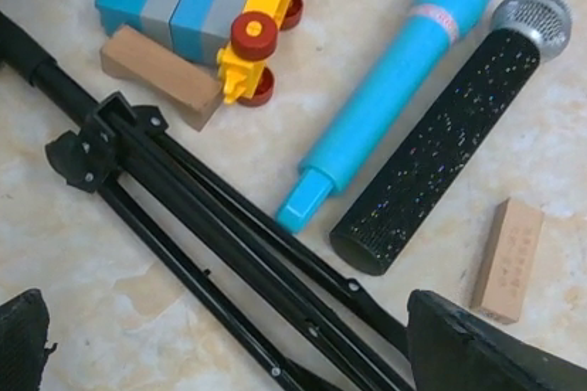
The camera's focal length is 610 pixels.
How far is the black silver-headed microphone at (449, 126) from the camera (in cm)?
36.4
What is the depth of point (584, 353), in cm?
37.0
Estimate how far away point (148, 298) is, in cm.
35.1
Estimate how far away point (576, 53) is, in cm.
44.3
